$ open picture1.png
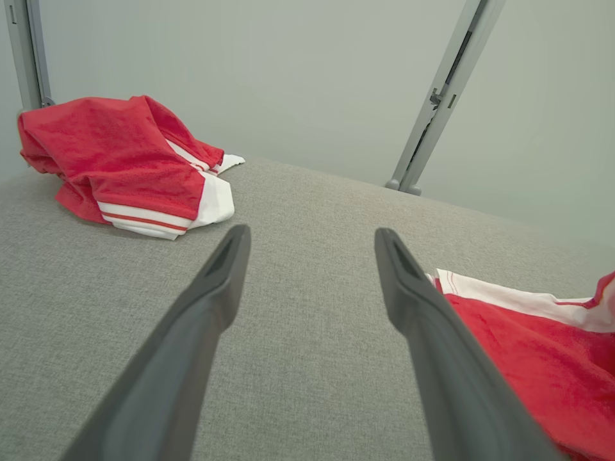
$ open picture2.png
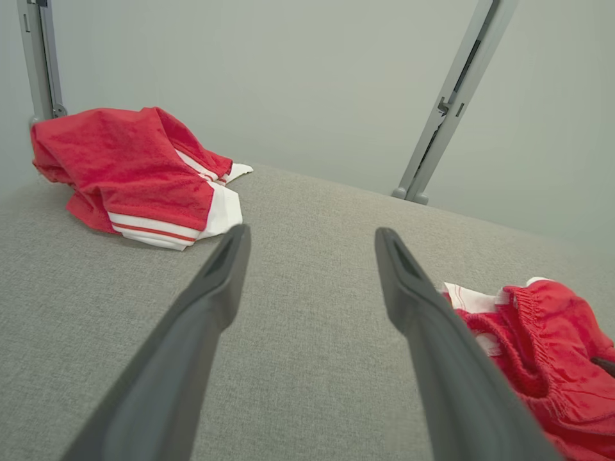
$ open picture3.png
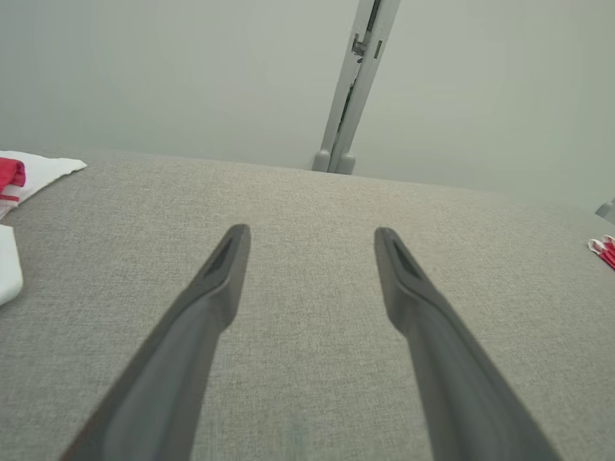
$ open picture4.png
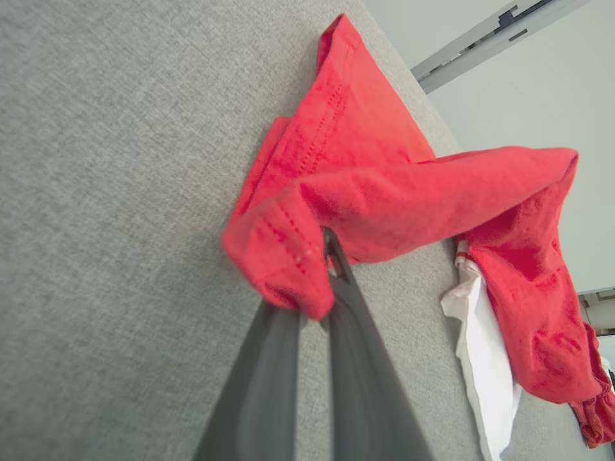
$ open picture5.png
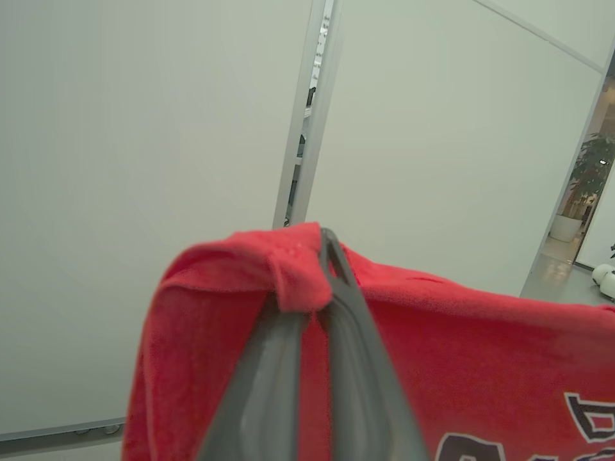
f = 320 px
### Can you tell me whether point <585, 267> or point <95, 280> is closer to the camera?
point <95, 280>

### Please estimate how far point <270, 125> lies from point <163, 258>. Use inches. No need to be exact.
15

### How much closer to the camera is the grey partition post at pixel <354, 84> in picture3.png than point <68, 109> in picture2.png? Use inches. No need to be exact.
5

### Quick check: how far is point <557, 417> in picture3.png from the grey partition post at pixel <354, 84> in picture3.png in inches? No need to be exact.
26

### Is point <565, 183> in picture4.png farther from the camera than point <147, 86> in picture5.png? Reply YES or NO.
NO

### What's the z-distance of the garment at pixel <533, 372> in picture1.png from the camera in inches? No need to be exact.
10

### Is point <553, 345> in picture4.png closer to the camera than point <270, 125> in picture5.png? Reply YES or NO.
YES

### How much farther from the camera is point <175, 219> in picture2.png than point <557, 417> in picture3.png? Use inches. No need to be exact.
3

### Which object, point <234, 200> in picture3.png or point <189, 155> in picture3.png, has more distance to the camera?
point <189, 155> in picture3.png

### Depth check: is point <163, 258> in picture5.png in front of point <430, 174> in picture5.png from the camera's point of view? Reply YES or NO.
YES

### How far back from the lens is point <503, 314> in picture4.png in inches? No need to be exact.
9

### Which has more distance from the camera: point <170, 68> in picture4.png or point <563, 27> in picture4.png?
point <563, 27> in picture4.png

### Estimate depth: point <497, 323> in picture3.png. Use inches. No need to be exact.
10

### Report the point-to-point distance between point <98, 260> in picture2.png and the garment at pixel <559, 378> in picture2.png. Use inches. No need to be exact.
15

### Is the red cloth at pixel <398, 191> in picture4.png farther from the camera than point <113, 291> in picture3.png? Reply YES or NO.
NO

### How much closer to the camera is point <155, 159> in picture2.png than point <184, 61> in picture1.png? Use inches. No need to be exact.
18

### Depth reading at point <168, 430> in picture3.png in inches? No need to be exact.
2

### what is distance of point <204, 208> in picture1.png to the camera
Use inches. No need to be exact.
12

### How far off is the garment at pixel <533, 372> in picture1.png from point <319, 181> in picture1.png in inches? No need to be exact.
13

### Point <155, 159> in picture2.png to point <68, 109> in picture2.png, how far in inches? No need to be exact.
31

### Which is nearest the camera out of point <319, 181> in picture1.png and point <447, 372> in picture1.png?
point <447, 372> in picture1.png

